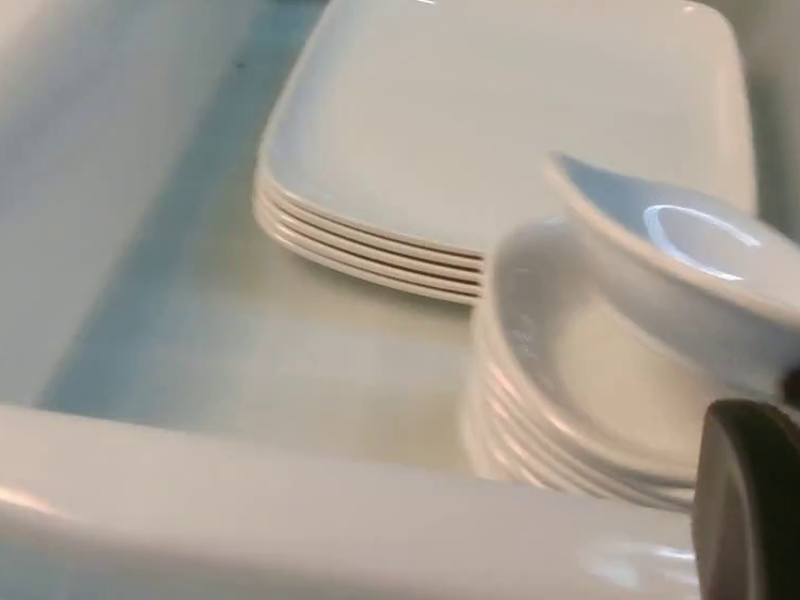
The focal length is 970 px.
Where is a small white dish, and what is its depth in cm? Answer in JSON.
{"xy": [310, 250], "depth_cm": 44.5}
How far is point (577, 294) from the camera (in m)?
0.345
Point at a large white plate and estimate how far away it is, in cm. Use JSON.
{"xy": [463, 76], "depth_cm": 53.0}
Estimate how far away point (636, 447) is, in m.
0.296
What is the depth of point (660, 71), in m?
0.541
